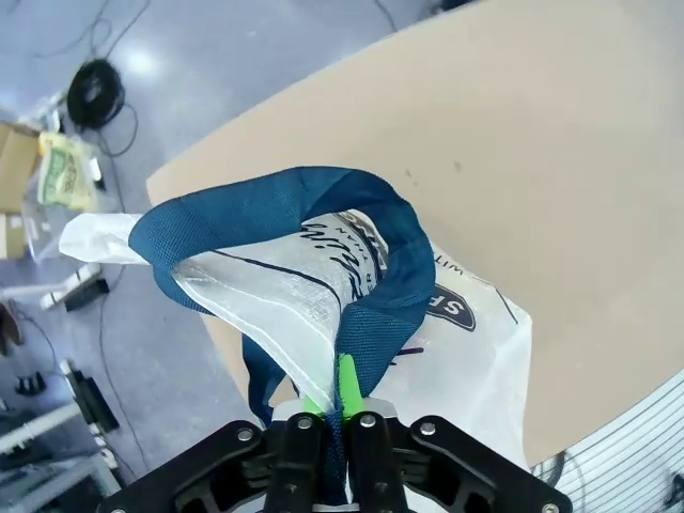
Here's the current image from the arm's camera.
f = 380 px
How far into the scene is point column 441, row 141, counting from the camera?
430 millimetres
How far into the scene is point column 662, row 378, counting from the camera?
404 millimetres
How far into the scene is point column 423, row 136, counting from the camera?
432 millimetres
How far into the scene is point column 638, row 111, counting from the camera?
372 millimetres
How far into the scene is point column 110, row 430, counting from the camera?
1542 millimetres
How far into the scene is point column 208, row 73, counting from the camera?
1290 millimetres
